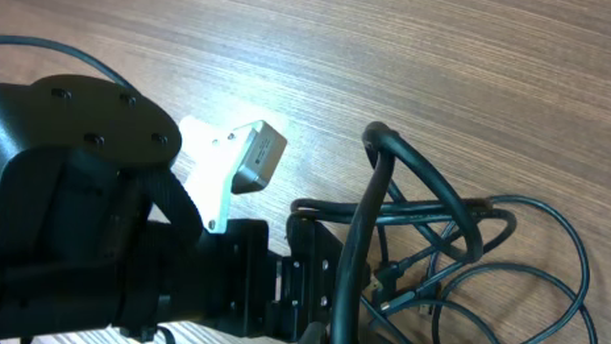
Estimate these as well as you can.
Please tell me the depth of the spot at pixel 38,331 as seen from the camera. 19.3 centimetres, roughly.
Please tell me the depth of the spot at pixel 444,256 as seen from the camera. 36.4 centimetres, roughly.
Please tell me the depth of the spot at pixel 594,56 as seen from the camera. 36.6 centimetres, roughly.
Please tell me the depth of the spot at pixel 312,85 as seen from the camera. 45.1 centimetres, roughly.
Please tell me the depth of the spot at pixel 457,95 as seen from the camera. 39.8 centimetres, roughly.
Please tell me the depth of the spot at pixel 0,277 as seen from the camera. 16.8 centimetres, roughly.
